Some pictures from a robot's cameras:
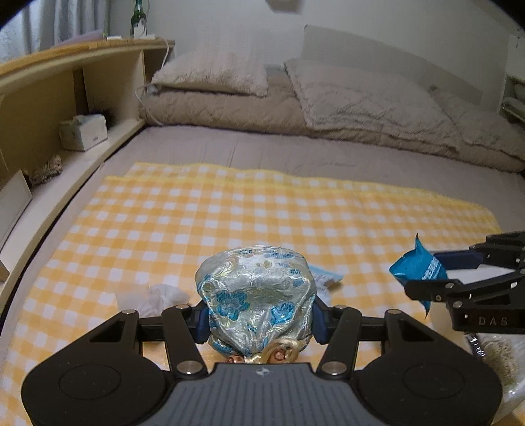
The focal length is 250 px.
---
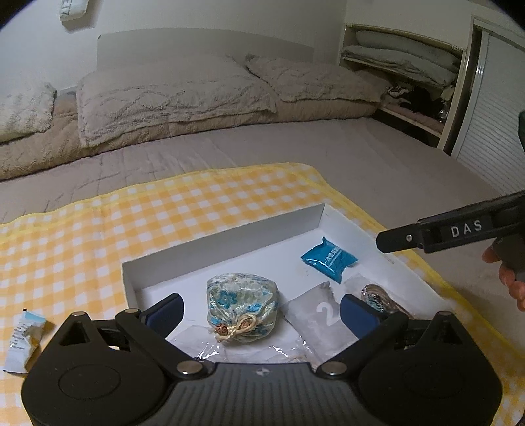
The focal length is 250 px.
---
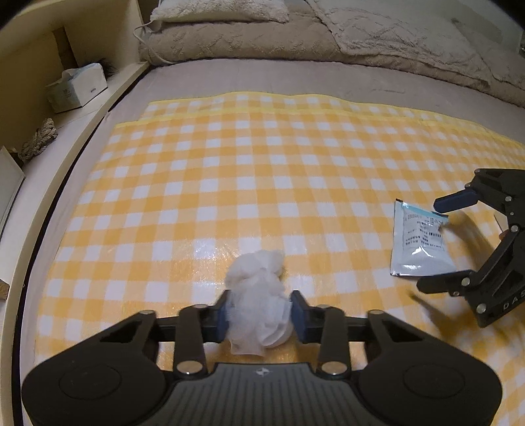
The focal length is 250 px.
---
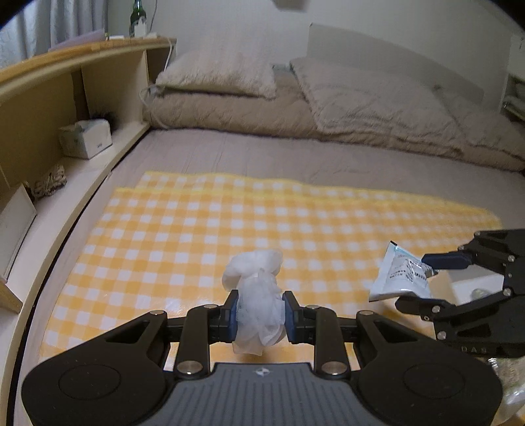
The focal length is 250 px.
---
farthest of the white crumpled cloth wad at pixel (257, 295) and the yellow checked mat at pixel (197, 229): the yellow checked mat
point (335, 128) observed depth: 69cm
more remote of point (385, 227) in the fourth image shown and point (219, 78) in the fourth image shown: point (219, 78) in the fourth image shown
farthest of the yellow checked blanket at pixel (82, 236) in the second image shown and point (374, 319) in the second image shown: the yellow checked blanket at pixel (82, 236) in the second image shown
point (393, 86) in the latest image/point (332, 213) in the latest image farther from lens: point (393, 86) in the latest image
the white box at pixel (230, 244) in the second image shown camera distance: 32cm
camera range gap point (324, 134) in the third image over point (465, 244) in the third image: 10cm
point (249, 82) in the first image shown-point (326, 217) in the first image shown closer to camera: point (326, 217) in the first image shown
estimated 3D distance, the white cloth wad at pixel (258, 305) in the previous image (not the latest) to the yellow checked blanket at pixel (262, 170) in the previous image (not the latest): 18cm
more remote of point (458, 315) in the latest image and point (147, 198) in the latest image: point (147, 198) in the latest image
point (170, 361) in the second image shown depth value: 6cm
